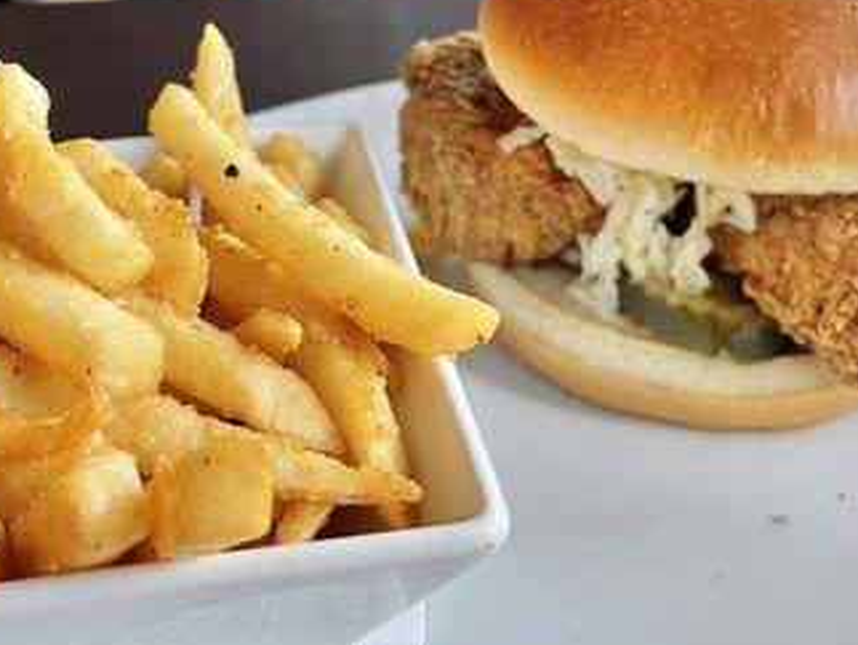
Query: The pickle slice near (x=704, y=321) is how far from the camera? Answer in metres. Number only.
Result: 0.419
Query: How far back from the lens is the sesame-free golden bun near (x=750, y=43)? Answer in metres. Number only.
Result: 0.395
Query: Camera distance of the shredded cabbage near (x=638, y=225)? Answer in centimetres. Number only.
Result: 42.1
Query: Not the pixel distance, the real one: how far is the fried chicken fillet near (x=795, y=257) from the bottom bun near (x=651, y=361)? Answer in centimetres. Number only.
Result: 3.8
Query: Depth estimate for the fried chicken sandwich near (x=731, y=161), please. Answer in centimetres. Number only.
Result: 39.4
